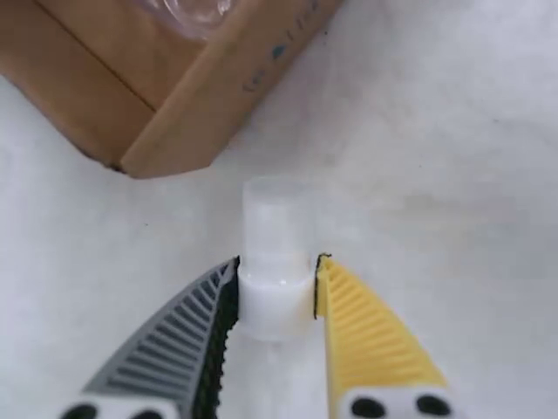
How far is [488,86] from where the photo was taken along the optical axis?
0.427ft

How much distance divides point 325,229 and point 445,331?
56 millimetres

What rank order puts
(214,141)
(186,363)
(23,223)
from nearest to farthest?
(186,363) < (214,141) < (23,223)

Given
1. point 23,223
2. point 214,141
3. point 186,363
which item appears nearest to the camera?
point 186,363

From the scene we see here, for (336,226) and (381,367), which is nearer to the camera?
(381,367)

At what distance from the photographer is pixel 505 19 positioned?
0.416 feet

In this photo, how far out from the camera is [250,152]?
0.150 metres

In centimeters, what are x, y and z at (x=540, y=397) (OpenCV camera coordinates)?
(9.1, 6.5, 13.7)

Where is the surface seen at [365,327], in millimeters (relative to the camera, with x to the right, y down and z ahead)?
(21, 29, 99)

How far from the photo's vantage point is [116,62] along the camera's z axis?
15.5 centimetres

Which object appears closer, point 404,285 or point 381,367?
point 381,367

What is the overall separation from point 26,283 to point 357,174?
0.155 metres

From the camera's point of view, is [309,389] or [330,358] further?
[309,389]

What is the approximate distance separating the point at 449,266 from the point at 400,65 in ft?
0.236

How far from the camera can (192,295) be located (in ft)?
0.353

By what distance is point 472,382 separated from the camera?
0.141m

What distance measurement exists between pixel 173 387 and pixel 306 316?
48 millimetres

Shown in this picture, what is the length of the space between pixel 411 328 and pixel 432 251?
0.029 m

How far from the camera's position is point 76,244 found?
171 millimetres

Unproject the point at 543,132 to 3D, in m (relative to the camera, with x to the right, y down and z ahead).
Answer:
(0.086, -0.026, 0.128)

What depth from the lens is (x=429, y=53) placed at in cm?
13.3

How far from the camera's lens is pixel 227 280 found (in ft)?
0.377

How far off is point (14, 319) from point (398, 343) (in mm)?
177
